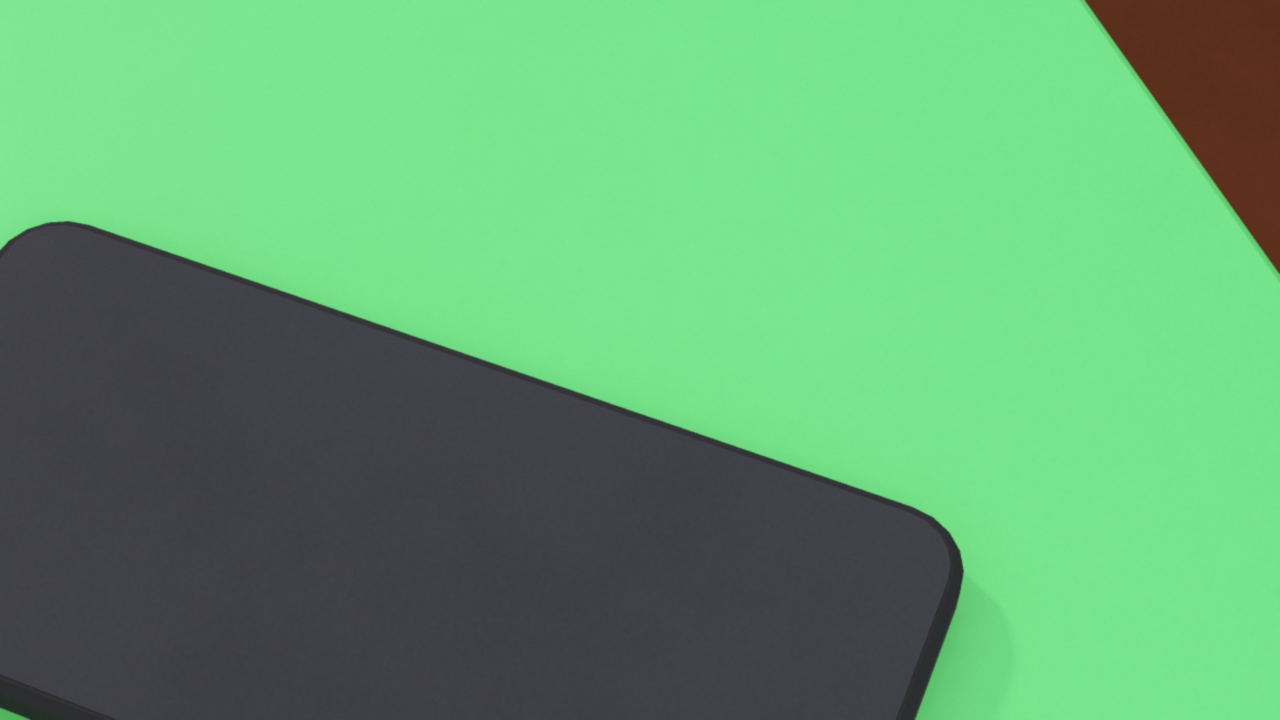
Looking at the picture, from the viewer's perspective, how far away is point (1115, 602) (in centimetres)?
33.8

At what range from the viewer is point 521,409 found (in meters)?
0.34

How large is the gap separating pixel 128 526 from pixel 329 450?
0.096 ft

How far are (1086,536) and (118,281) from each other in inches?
5.69

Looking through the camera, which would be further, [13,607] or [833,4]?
[833,4]

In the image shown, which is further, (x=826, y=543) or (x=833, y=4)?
(x=833, y=4)

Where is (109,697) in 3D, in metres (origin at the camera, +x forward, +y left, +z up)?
(0.320, 0.070, -0.044)

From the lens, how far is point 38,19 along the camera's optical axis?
0.40 meters

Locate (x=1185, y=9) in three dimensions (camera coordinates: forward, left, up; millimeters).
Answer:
(1501, -336, 216)

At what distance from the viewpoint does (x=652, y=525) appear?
335 millimetres

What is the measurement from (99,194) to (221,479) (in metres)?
0.06

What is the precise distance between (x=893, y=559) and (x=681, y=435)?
35 mm

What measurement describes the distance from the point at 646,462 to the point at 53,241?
0.10 metres

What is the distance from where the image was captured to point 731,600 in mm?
329

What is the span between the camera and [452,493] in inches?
13.28

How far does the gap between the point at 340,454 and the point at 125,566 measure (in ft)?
0.11

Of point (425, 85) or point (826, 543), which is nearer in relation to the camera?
point (826, 543)

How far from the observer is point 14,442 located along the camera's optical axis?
342mm

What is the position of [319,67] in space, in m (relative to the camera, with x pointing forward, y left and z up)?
(0.390, 0.051, 0.047)

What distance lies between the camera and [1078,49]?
39.3cm

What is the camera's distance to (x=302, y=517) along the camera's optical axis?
1.100 feet
